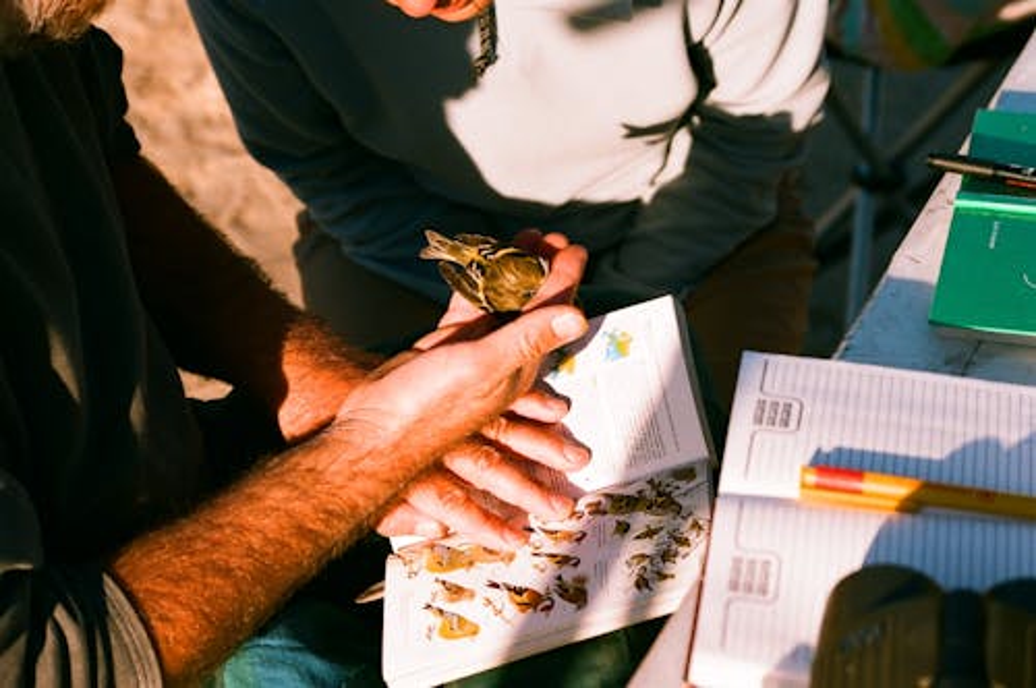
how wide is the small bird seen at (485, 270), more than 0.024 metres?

yes

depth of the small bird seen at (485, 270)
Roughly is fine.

1.4 metres

